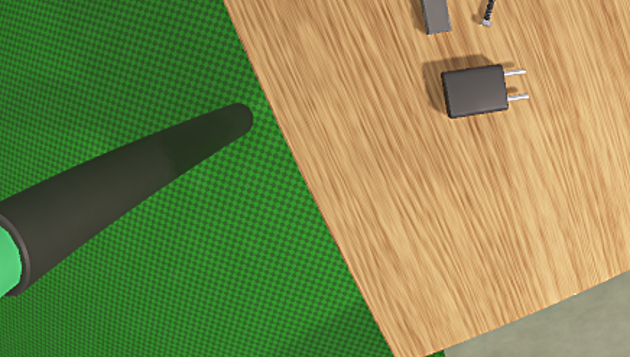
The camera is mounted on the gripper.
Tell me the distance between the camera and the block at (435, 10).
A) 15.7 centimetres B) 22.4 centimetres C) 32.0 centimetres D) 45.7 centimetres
C
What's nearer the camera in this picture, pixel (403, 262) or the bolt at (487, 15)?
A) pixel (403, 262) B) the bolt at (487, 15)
B
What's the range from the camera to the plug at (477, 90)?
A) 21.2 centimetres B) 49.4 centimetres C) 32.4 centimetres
C
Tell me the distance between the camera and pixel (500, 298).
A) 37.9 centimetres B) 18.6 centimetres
A
